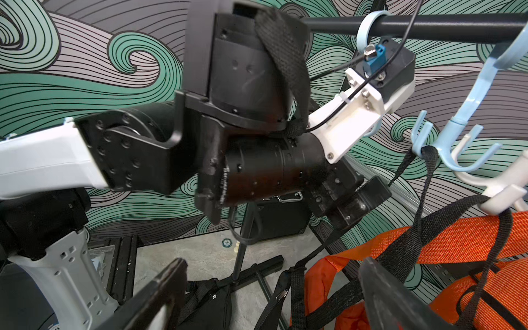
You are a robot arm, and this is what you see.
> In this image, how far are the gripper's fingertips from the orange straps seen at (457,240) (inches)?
8.4
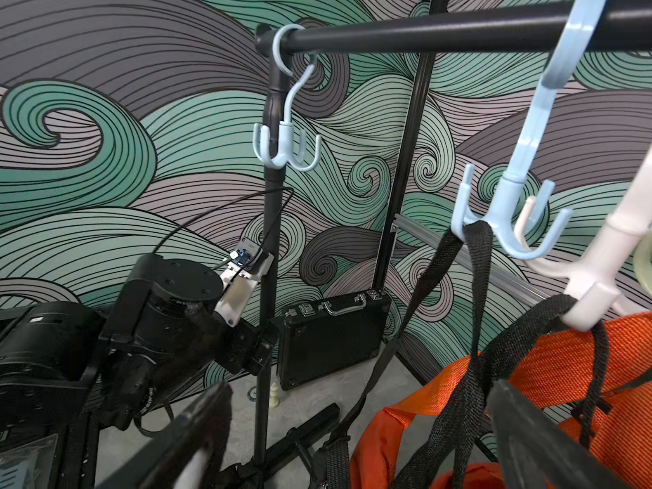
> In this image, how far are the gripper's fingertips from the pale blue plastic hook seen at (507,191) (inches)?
5.7
